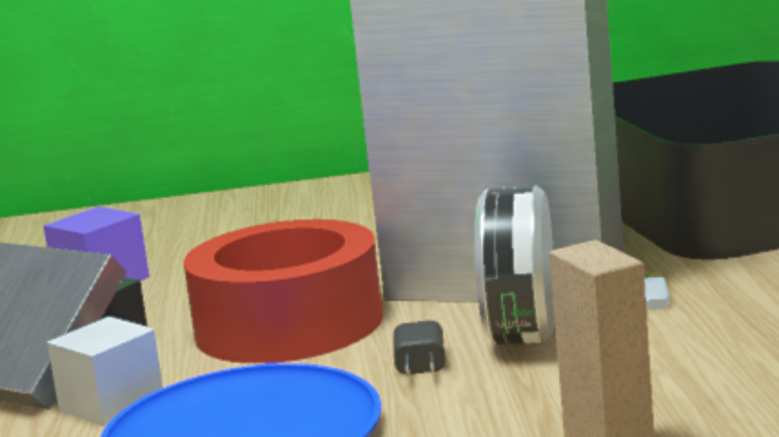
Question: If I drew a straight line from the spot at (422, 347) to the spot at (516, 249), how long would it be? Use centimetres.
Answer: 7.2

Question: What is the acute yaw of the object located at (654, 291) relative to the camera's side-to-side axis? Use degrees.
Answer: 84

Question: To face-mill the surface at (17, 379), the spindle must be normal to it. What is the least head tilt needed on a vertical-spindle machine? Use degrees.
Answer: 38

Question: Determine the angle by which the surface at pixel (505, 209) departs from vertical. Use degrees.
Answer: 64

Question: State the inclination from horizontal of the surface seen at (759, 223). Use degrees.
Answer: 90

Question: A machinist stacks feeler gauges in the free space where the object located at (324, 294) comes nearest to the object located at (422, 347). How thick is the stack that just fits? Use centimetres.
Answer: 3.3

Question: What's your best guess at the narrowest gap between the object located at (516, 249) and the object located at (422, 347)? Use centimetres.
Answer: 2.2

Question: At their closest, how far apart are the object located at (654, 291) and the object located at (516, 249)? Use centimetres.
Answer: 5.1

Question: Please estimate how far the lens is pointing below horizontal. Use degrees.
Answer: 17

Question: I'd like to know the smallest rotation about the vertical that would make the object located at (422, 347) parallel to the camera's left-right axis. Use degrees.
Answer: 90

